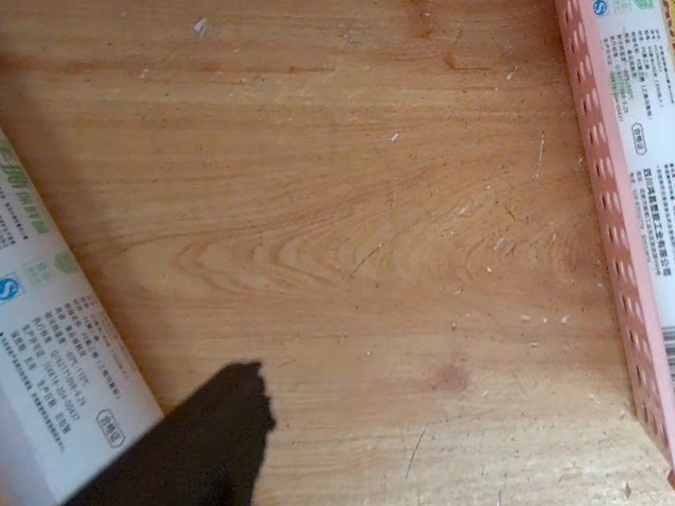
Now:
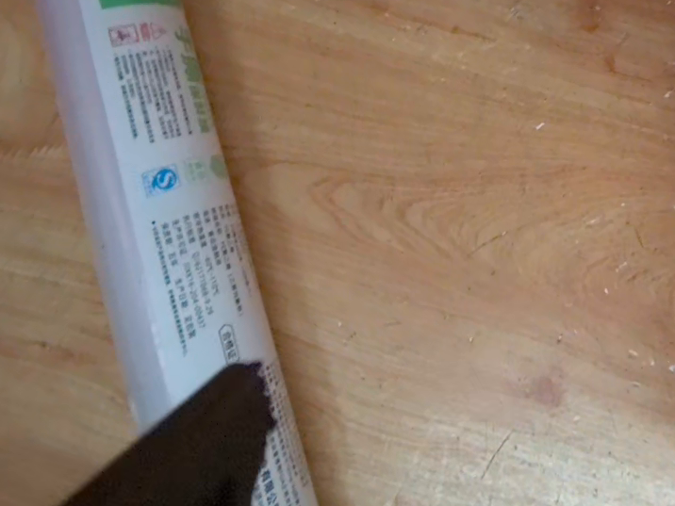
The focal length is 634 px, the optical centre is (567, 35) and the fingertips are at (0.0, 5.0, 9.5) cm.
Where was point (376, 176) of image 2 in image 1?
[241, 229]
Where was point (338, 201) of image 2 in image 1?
[207, 263]
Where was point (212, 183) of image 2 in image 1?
[61, 279]
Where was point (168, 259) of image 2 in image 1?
[25, 365]
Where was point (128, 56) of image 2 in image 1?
out of view
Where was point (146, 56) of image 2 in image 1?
out of view
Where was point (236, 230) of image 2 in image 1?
[98, 319]
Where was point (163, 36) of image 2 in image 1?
out of view
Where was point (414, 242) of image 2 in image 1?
[293, 280]
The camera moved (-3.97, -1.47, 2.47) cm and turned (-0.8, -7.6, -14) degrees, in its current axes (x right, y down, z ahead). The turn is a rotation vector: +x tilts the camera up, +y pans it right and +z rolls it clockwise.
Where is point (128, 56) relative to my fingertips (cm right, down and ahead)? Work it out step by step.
Match in image 1: out of view, so can't triangulate
Depth ≈ 24.0 cm
Right of the camera = (x - centre x) * depth / focal length = (128 - 567) * 24.0 / 634 = -16.6 cm
Down from the camera = (y - centre y) * depth / focal length = (56 - 35) * 24.0 / 634 = 0.8 cm
Offset = (right, down, depth) - fingertips = (-16.6, 0.8, 24.0) - (0.0, 5.0, 9.5) = (-16.6, -4.2, 14.5) cm
Between the fingers? no
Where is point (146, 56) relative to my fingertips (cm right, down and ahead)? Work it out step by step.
Match in image 1: out of view, so can't triangulate
Depth ≈ 24.5 cm
Right of the camera = (x - centre x) * depth / focal length = (146 - 567) * 24.5 / 634 = -16.3 cm
Down from the camera = (y - centre y) * depth / focal length = (56 - 35) * 24.5 / 634 = 0.8 cm
Offset = (right, down, depth) - fingertips = (-16.3, 0.8, 24.5) - (0.0, 5.0, 9.5) = (-16.3, -4.2, 15.0) cm
Between the fingers? no
